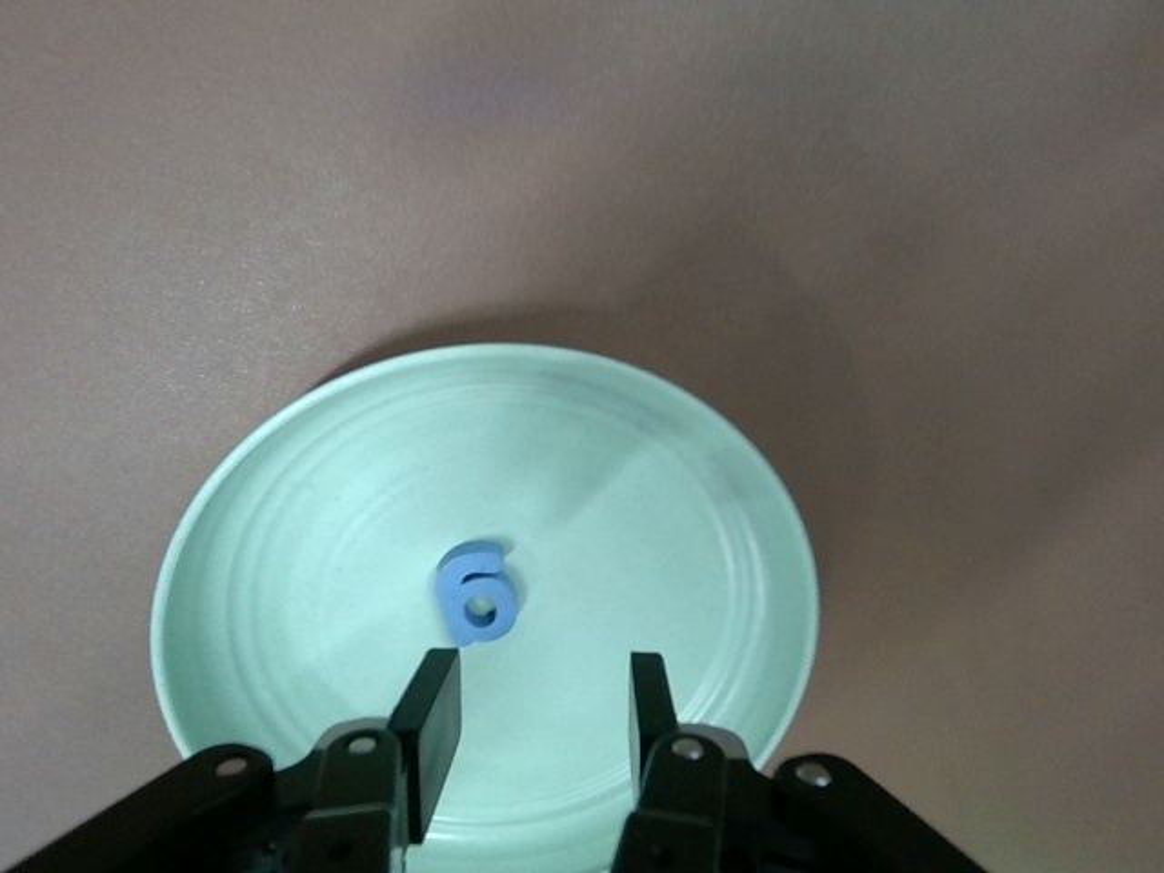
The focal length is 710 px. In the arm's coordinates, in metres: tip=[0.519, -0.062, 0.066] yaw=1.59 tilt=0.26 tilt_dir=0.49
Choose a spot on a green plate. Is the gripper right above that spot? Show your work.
Green plate: pixel (692, 491)
Where the gripper would land: (529, 569)
Offset right in the picture ~ 0.051 m
Offset up in the picture ~ 0.025 m
Picture right, in the arm's axes = (cos(yaw), sin(yaw)) = (cos(1.59), sin(1.59)) = (-0.019, 1.000)
Picture up, in the arm's axes = (-sin(yaw), cos(yaw)) = (-1.000, -0.019)
Move = offset right * picture right + offset up * picture up = 0.051 * (-0.019, 1.000) + 0.025 * (-1.000, -0.019) = (-0.026, 0.051) m
New position = tip + move = (0.519, -0.062) + (-0.026, 0.051) = (0.493, -0.011) m
Distance to move = sqrt((-0.026)**2 + 0.051**2) = 0.057 m
Lined up (within 0.02 m)? 0.057 >= 0.02, so no
